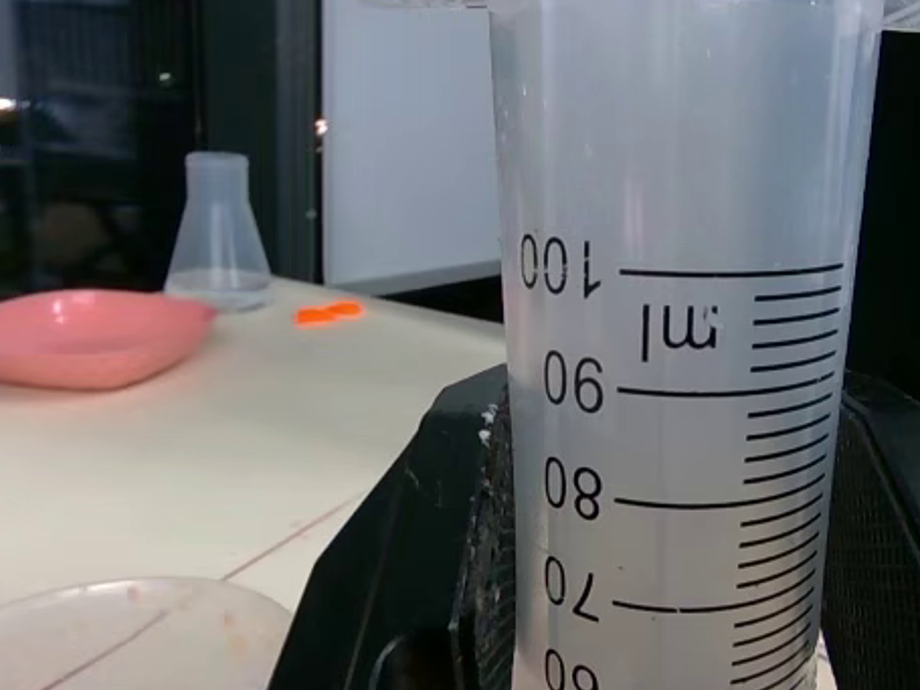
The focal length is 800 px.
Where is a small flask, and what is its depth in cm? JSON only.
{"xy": [219, 270], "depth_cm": 72.1}
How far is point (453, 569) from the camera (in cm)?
6.2
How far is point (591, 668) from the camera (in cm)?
7.8
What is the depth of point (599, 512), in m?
0.074
